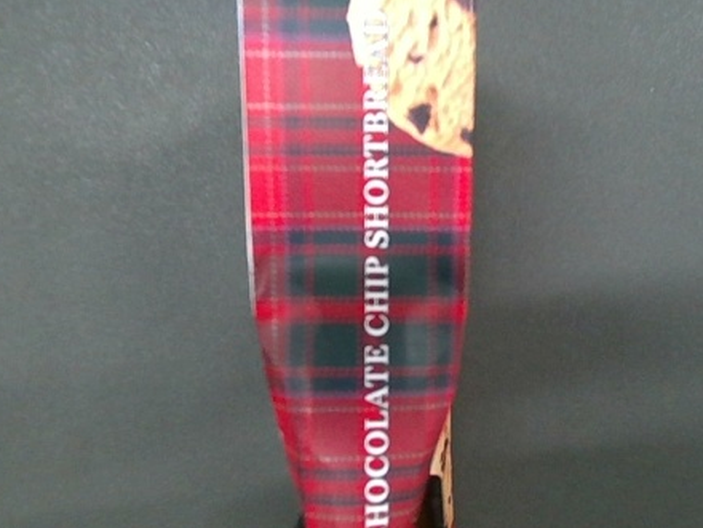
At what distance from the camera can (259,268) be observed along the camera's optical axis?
0.112 meters

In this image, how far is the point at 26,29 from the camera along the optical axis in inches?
7.52

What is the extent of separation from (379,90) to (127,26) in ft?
0.378

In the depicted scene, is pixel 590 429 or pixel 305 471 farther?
pixel 590 429

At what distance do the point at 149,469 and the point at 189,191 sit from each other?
0.089 m

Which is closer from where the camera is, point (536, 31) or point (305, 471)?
point (305, 471)

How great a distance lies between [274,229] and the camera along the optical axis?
0.360ft

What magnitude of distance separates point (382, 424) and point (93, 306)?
12.2 centimetres

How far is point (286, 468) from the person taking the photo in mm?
201

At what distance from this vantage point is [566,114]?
189 millimetres

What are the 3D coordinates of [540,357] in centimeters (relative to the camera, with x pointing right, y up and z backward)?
(6.2, -3.0, -19.6)

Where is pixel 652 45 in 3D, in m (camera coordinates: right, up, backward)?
(0.093, 0.068, -0.187)

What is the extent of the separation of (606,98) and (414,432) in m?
0.132

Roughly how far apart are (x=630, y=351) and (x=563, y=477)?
1.90 inches

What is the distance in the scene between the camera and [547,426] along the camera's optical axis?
197mm

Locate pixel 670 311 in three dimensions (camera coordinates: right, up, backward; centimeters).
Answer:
(10.5, -1.5, -19.3)

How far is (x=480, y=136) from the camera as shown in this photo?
0.625 ft

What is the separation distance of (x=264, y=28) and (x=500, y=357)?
129 mm

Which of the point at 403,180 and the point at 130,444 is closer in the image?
the point at 403,180

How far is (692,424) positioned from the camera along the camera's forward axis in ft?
0.644

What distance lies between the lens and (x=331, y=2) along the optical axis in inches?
4.17
